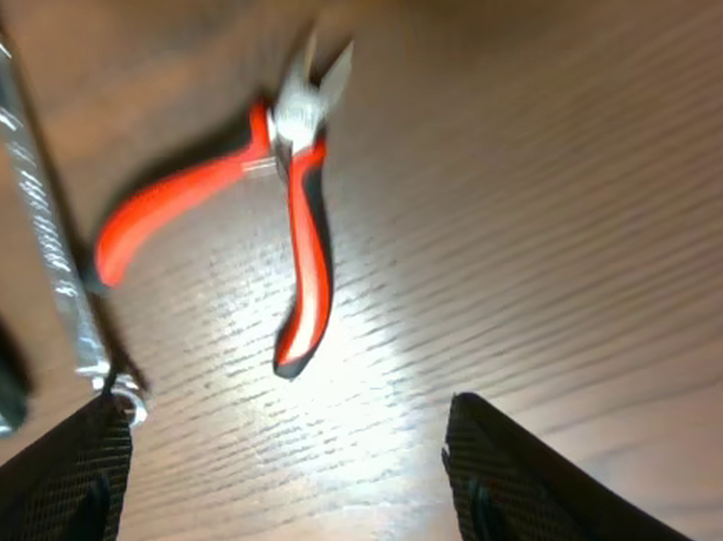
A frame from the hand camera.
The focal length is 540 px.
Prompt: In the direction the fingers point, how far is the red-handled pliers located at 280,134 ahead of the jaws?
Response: 0.089 meters

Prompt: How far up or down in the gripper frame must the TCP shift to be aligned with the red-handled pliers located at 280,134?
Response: up by 0.033 meters

